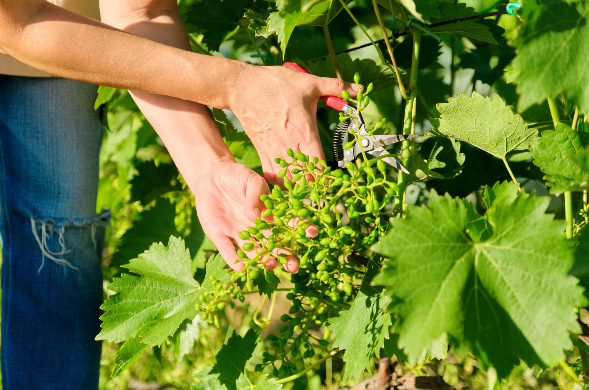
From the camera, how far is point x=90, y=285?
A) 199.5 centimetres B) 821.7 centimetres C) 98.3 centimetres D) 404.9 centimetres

C

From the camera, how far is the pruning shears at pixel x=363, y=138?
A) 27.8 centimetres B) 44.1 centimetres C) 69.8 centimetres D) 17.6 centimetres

C

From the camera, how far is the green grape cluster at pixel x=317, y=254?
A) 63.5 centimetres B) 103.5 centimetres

A

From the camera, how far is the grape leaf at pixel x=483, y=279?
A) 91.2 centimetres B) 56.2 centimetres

B

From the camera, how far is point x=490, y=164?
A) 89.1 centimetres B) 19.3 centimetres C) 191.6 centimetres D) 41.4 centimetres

A

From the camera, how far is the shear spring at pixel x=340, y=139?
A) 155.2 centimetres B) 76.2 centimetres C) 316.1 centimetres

B

